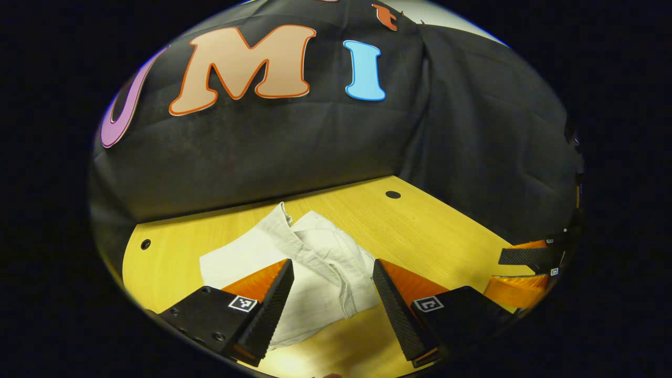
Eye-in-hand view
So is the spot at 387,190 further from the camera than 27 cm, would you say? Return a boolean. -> true
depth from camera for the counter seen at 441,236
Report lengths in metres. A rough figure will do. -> ~0.35 m
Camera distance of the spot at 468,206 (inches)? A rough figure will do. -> ~21 in
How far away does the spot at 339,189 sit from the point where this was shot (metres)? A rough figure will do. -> ~0.53 m
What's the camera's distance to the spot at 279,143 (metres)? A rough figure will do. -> ~0.36 m
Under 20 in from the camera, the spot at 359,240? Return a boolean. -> true
